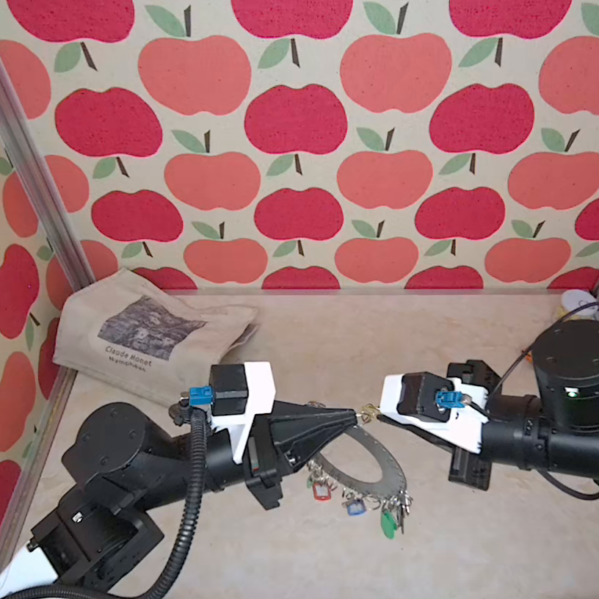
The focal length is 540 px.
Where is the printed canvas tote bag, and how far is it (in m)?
(112, 327), 1.065 m
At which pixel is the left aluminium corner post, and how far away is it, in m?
(20, 139), 0.969 m
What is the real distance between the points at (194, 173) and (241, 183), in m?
0.093
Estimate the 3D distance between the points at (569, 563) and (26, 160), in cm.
117.9
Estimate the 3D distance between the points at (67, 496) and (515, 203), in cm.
99.7
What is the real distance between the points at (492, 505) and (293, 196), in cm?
69.8
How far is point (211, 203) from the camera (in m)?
1.115
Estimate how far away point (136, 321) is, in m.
1.079
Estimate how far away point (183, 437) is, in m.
0.478
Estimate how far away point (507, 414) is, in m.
0.419
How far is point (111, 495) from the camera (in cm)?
42.1
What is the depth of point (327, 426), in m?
0.474
